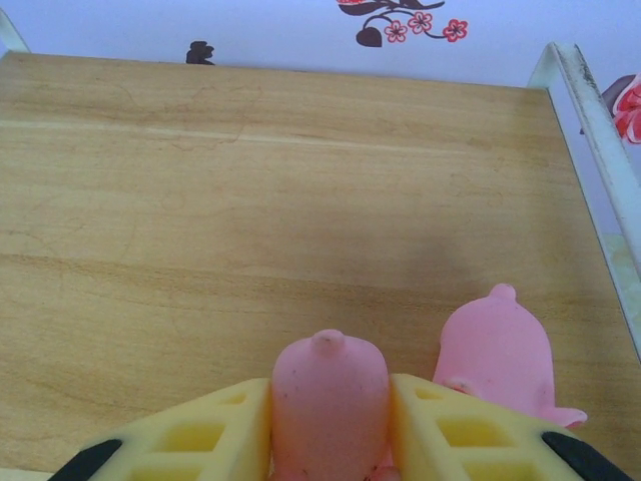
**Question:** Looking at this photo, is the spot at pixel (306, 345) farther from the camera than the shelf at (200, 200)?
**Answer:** no

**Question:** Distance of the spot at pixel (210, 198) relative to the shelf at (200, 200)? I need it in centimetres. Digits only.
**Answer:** 0.4

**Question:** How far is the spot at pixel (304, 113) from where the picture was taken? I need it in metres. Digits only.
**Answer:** 0.187

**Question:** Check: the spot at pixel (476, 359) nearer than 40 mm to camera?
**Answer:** no

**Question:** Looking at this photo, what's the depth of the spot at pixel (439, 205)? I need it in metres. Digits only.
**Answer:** 0.157

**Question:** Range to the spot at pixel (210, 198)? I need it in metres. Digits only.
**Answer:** 0.158

